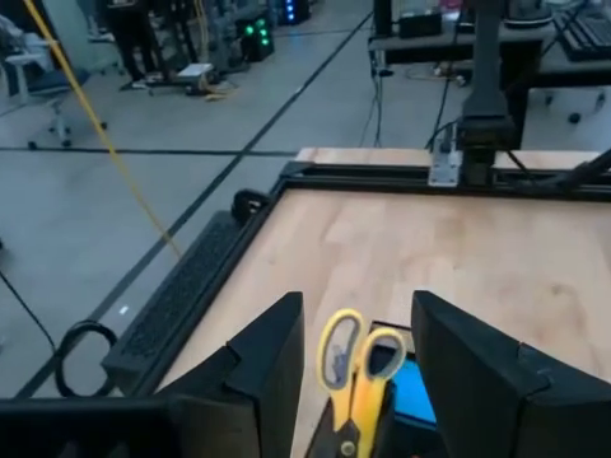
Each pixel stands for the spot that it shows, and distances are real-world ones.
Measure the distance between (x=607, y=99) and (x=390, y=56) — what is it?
2.572 metres

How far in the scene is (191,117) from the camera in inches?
149.74

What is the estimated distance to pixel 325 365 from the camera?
34.9 cm

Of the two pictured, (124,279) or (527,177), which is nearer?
(527,177)

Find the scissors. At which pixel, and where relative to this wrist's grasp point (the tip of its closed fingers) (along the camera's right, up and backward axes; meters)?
(351,370), offset (0.026, -0.099, -0.233)

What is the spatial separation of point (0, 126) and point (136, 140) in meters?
1.935

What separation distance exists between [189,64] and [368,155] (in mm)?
4456

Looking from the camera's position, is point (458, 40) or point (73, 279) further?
point (73, 279)

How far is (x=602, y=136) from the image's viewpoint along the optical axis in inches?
96.41

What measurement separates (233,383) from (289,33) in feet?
21.104

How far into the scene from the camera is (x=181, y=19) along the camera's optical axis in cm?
443.9

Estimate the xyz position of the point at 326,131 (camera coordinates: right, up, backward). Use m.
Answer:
(0.161, 0.737, -3.129)

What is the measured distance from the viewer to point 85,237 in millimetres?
2467

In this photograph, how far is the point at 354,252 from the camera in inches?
25.70

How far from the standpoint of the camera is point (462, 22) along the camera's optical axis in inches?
40.12

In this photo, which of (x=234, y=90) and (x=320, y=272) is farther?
(x=234, y=90)

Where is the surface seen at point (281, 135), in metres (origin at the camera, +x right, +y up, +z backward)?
(-0.181, 0.723, -3.207)

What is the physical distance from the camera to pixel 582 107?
2784 millimetres
